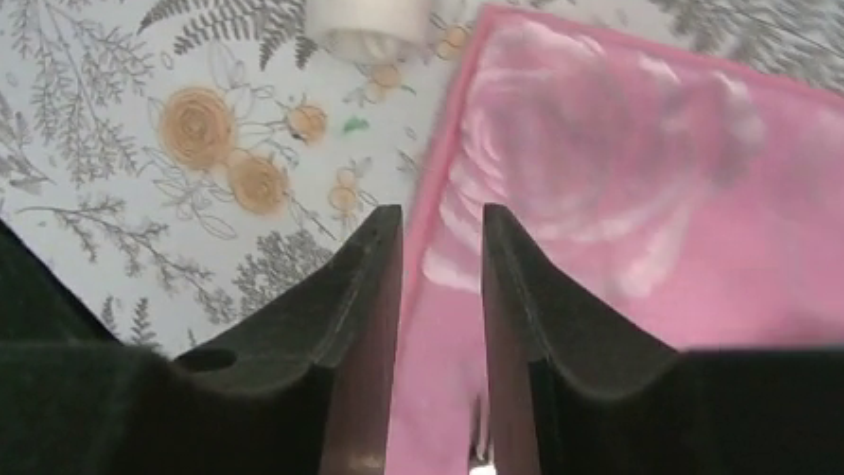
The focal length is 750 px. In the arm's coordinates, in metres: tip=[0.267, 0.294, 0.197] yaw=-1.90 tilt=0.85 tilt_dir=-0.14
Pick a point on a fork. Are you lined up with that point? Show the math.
Fork: at (481, 474)
Going straight down, the gripper lands at: (531, 157)
Gap right in the picture ≈ -0.023 m
Gap up in the picture ≈ -0.144 m
Picture right, in the arm's axes = (cos(yaw), sin(yaw)) = (cos(-1.90), sin(-1.90)) = (-0.323, -0.946)
Picture up, in the arm's axes = (-sin(yaw), cos(yaw)) = (0.946, -0.323)
Move = gap right × picture right + gap up × picture up = -0.023 × (-0.323, -0.946) + (-0.144) × (0.946, -0.323) = (-0.129, 0.068) m
Target = tip + move = (0.267, 0.294) + (-0.129, 0.068) = (0.138, 0.362) m
Distance to move = √((-0.129)² + 0.068²) = 0.146 m
Lined up (within 0.02 m)? 0.146 ≥ 0.02, so no
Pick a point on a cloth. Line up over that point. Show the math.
Cloth: at (738, 205)
Going straight down, the gripper lands at: (531, 157)
Gap right in the picture ≈ 0.083 m
Gap up in the picture ≈ -0.018 m
Picture right, in the arm's axes = (cos(yaw), sin(yaw)) = (cos(-1.90), sin(-1.90)) = (-0.323, -0.946)
Picture up, in the arm's axes = (-sin(yaw), cos(yaw)) = (0.946, -0.323)
Move = gap right × picture right + gap up × picture up = 0.083 × (-0.323, -0.946) + (-0.018) × (0.946, -0.323) = (-0.044, -0.073) m
Target = tip + move = (0.267, 0.294) + (-0.044, -0.073) = (0.223, 0.221) m
Distance to move = √((-0.044)² + (-0.073)²) = 0.085 m
Lined up to begin with (within 0.02 m)? 0.085 ≥ 0.02, so no
